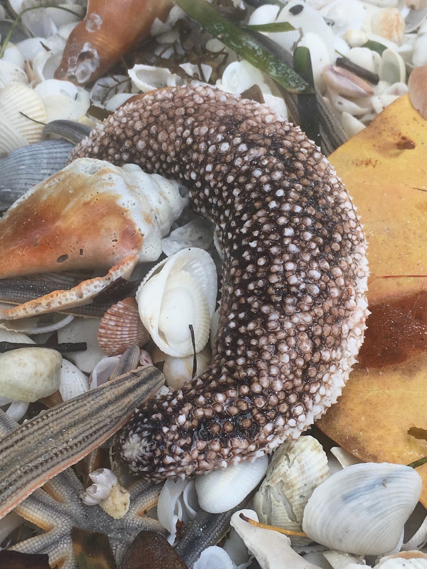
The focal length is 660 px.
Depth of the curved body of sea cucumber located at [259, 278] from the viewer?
22.2 centimetres
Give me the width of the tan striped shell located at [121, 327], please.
2.3 centimetres
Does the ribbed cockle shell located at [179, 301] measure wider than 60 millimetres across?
no
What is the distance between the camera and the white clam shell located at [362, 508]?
21.4 centimetres
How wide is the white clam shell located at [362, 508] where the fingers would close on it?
4.1 centimetres
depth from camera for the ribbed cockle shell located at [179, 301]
24.4 centimetres
